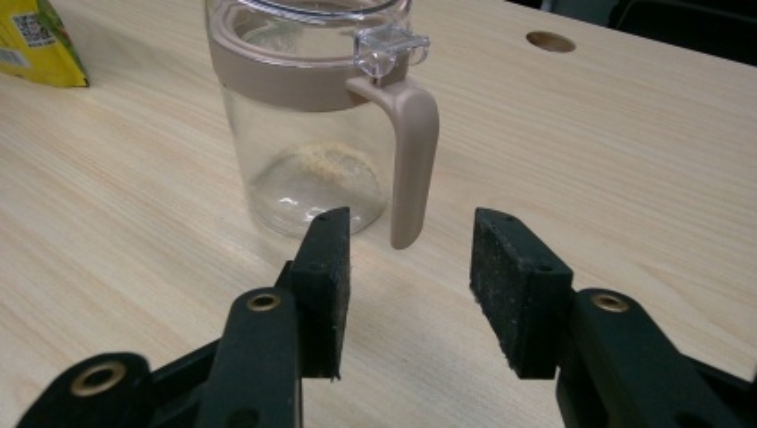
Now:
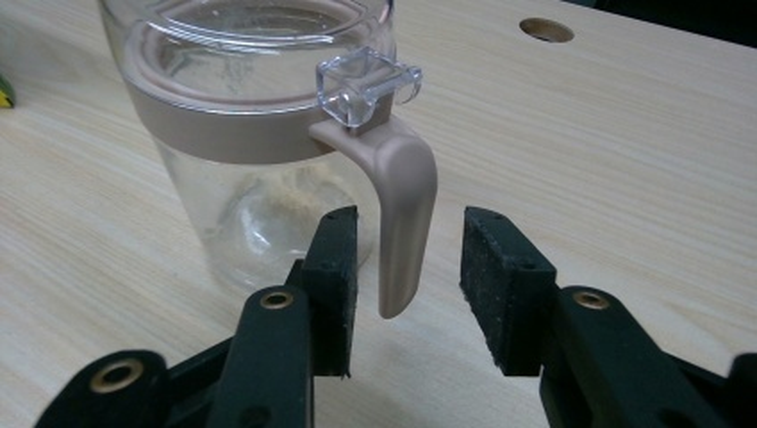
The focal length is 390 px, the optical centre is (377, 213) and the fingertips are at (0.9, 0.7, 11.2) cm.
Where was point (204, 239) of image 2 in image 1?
[248, 190]
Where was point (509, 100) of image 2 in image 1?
[511, 98]
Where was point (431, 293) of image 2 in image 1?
[434, 243]
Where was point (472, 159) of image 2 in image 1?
[474, 143]
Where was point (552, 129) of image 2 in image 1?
[548, 123]
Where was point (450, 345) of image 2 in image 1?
[454, 285]
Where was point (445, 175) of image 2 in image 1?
[450, 155]
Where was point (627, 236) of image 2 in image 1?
[609, 211]
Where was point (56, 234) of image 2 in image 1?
[126, 184]
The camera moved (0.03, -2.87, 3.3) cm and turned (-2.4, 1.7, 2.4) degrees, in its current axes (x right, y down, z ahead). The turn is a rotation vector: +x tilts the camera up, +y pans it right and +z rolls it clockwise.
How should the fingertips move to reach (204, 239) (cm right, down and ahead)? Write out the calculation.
Same point in image 1: (248, 190)
Lens distortion: small
With the camera's turn undone = (248, 190) rotated by (2.4, -1.7, -2.4) degrees = (233, 179)
Parallax in y = 179 - 239 = -60 px
Pixels from centre = 179 - 213 = -34 px
Depth = (focal length * move down - pixels from centre * move ahead) / parallax = (390 * (-2.87) - (-34) * 3.3) / (-60) = (-1119.3 - (-112.2)) / (-60) = -1007.1 / (-60) = 16.8 cm
Right of the camera = (x - centre x) * depth / focal length = (204 - 377) * 16.8 / 390 = -7.5 cm
Down from the camera = (y - centre y) * depth / focal length = (239 - 213) * 16.8 / 390 = 1.1 cm
Offset = (right, down, depth) - fingertips = (-7.5, 1.1, 16.8) - (0.9, 0.7, 11.2) = (-8.4, 0.4, 5.6) cm
Between the fingers? no
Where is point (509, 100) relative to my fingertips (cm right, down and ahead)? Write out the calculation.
Same point in image 1: (511, 98)
Lens distortion: small
With the camera's turn undone = (511, 98) rotated by (2.4, -1.7, -2.4) degrees = (495, 76)
Parallax in y = 76 - 100 = -24 px
Pixels from centre = 76 - 213 = -137 px
Depth = (focal length * move down - pixels from centre * move ahead) / parallax = (390 * (-2.87) - (-137) * 3.3) / (-24) = (-1119.3 - (-452.1)) / (-24) = -667.2 / (-24) = 27.8 cm
Right of the camera = (x - centre x) * depth / focal length = (509 - 377) * 27.8 / 390 = 9.4 cm
Down from the camera = (y - centre y) * depth / focal length = (100 - 213) * 27.8 / 390 = -8.1 cm
Offset = (right, down, depth) - fingertips = (9.4, -8.1, 27.8) - (0.9, 0.7, 11.2) = (8.5, -8.8, 16.6) cm
Between the fingers? no
